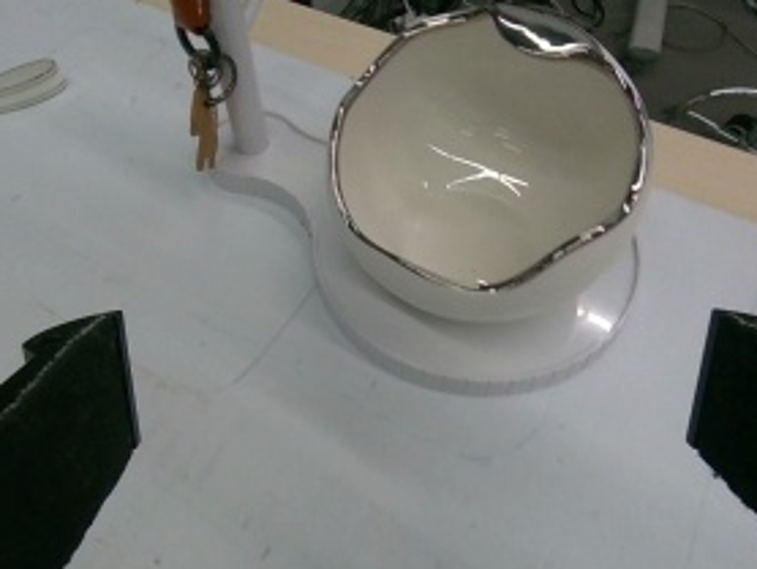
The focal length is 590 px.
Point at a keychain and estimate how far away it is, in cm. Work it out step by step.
Position in the image: (211, 63)
Edge pixels: (190, 76), (236, 69)
Apparent size = sqrt((236 - 190)^2 + (76 - 69)^2) = 47 px
Physical size: about 2.2 cm
Distance from the camera = focal length * physical size / apparent size = 590 * 2.2 / 47 = 27.6 cm
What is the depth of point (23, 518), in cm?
6.5
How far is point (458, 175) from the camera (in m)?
0.298
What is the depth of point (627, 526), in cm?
24.1
